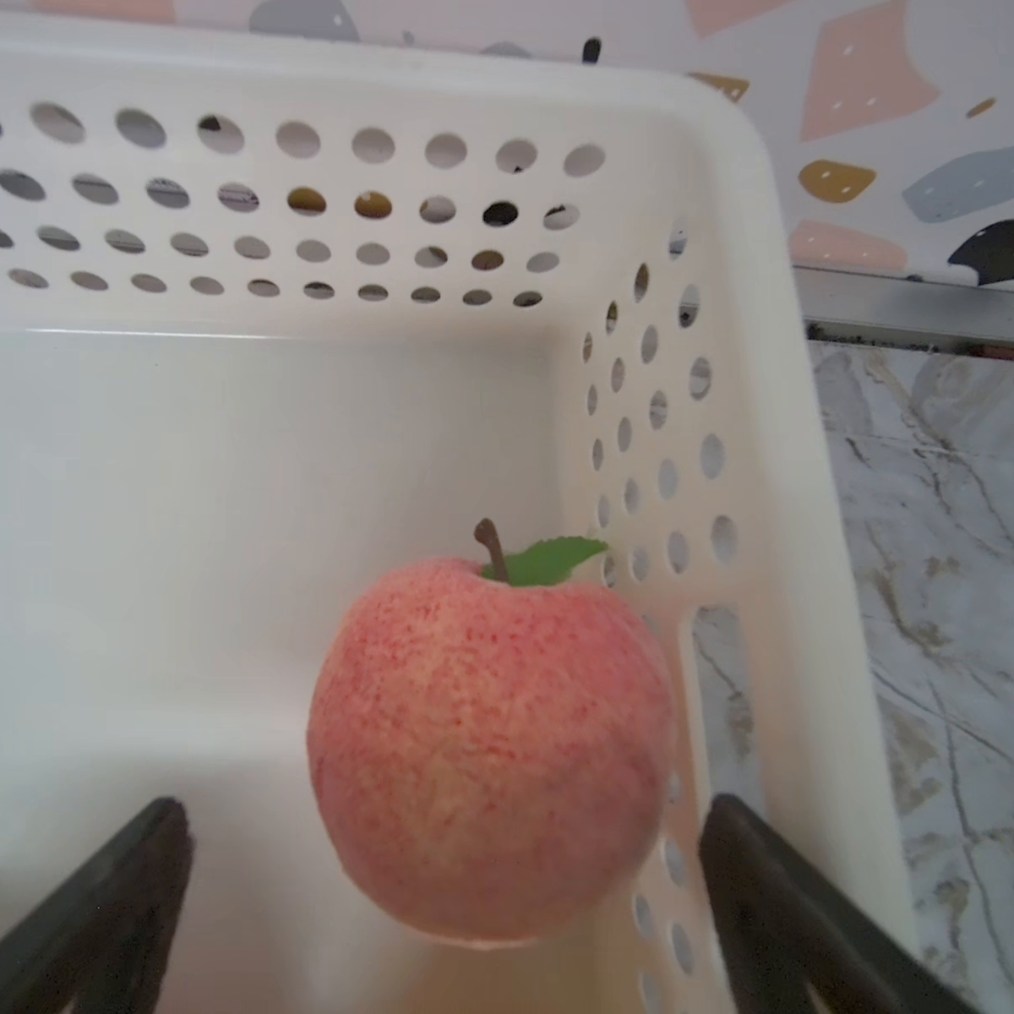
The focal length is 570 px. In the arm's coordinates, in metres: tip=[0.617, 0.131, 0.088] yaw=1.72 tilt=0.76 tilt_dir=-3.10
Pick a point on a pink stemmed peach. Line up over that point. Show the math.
Pink stemmed peach: at (488, 747)
Going straight down, the gripper lands at: (449, 828)
Offset right in the image ~ 0.005 m
Offset up in the image ~ 0.012 m
Image right, in the arm's axes = (cos(yaw), sin(yaw)) = (cos(1.72), sin(1.72)) = (-0.149, 0.989)
Image up, in the arm's axes = (-sin(yaw), cos(yaw)) = (-0.989, -0.149)
Move = offset right * image right + offset up * image up = 0.005 * (-0.149, 0.989) + 0.012 * (-0.989, -0.149) = (-0.013, 0.003) m
Target = tip + move = (0.617, 0.131) + (-0.013, 0.003) = (0.604, 0.134) m
Length of the move = sqrt((-0.013)**2 + 0.003**2) = 0.013 m
Lined up to begin with (within 0.02 m)? 0.013 < 0.02, so yes
